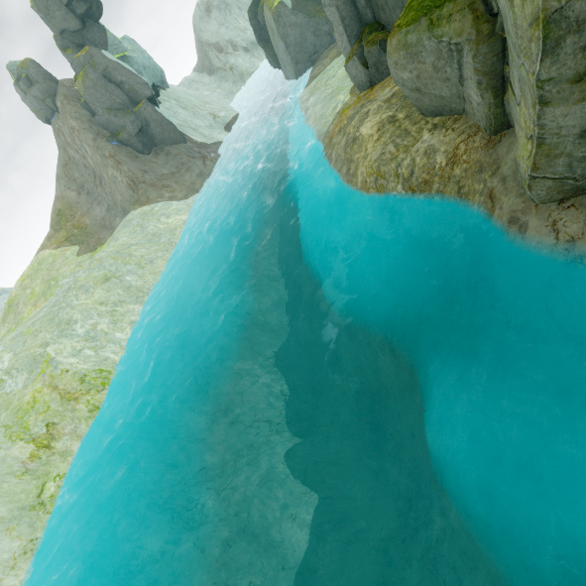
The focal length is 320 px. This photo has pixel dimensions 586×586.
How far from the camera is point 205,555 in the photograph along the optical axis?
517 inches

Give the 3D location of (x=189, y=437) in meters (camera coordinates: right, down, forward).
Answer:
(-5.50, 7.74, 17.14)

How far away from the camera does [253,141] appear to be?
3711 centimetres

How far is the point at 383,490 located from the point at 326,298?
920cm

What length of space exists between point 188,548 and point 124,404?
834cm

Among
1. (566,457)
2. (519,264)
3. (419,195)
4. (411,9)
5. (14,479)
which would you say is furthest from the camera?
(14,479)

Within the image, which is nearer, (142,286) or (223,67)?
(142,286)

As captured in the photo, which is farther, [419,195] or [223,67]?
[223,67]

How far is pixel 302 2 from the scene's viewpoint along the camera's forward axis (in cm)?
2573

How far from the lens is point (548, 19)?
12.7 feet

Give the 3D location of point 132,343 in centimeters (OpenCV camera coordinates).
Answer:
(-1053, 331, 2105)

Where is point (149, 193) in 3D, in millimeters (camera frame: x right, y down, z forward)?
(-14283, -9899, 31749)

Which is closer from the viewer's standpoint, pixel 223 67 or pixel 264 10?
pixel 264 10

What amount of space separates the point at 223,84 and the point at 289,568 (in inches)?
2539

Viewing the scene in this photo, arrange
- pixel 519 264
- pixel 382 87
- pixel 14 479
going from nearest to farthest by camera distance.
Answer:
pixel 519 264
pixel 382 87
pixel 14 479

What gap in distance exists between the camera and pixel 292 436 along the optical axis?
16.6 meters

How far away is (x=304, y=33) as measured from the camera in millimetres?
26134

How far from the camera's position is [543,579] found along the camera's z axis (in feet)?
21.1

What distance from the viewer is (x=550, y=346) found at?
6.41 metres

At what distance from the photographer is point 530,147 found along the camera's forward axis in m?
5.21

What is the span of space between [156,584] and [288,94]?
41587 mm

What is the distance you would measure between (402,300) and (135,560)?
15.0m

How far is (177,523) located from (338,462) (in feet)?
24.9
